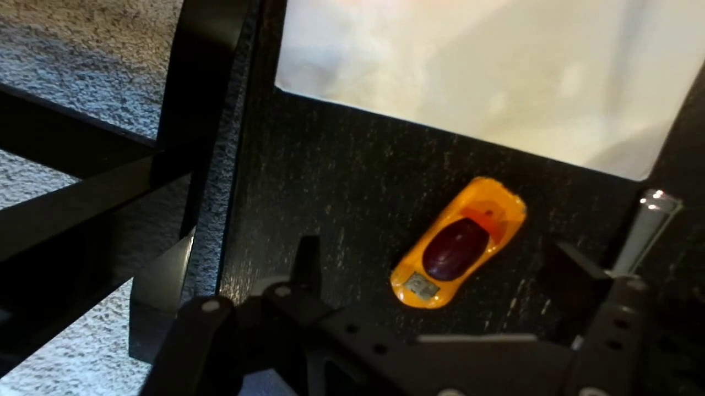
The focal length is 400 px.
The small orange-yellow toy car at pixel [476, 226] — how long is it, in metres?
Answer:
That's around 0.073 metres.
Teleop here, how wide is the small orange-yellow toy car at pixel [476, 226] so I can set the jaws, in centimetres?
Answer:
2.8 centimetres wide.
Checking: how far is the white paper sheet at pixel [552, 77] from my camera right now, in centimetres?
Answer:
16.6 centimetres or so.
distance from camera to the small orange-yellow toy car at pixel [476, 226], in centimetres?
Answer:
17.1 centimetres from the camera.
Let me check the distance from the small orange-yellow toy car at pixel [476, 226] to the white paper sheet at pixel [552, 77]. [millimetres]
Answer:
Estimated: 68 millimetres.
